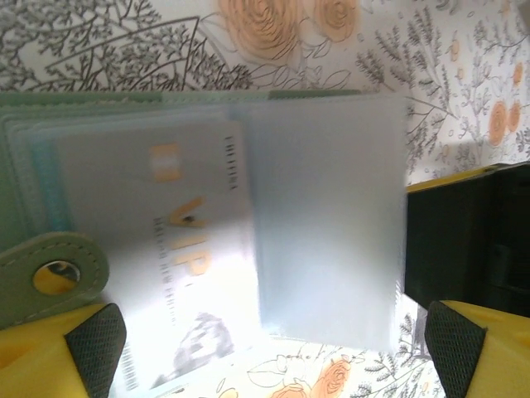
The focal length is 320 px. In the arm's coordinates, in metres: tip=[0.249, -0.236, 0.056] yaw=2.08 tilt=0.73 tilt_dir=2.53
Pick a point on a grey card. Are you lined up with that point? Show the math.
Grey card: pixel (183, 240)
Spot straight below the gripper: (218, 282)
Offset right in the picture ≈ -0.013 m
Offset up in the picture ≈ 0.018 m
Picture right, in the arm's axes = (cos(yaw), sin(yaw)) = (cos(2.08), sin(2.08)) = (-0.487, 0.873)
Picture up, in the arm's axes = (-sin(yaw), cos(yaw)) = (-0.873, -0.487)
Move = offset right · picture right + offset up · picture up = -0.013 · (-0.487, 0.873) + 0.018 · (-0.873, -0.487) = (-0.009, -0.020) m
New position = tip + move = (0.249, -0.236) + (-0.009, -0.020) = (0.240, -0.256) m
Distance to move = √((-0.009)² + (-0.020)²) = 0.022 m
Lined up (within 0.02 m)? 0.022 ≥ 0.02, so no
